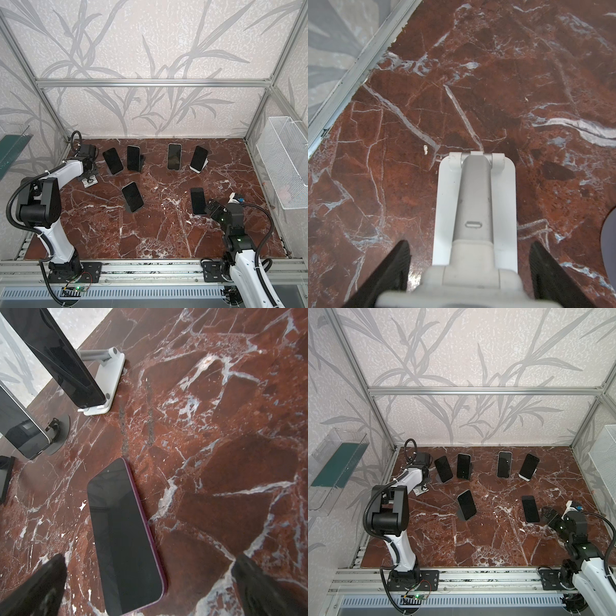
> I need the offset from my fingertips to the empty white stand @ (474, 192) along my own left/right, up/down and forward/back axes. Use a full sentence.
To touch the empty white stand @ (474, 192), the robot must shift its gripper 0.00 metres right, 0.02 metres up and 0.03 metres forward.
